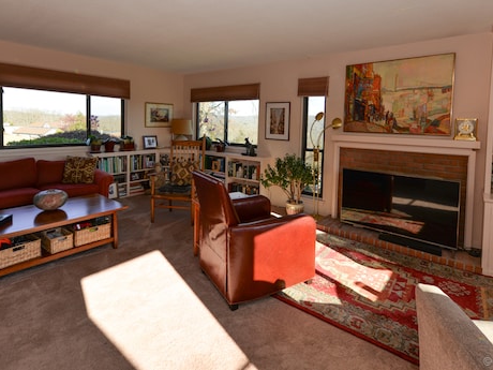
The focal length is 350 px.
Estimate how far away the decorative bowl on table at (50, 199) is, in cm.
360.5
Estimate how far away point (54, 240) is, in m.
3.48
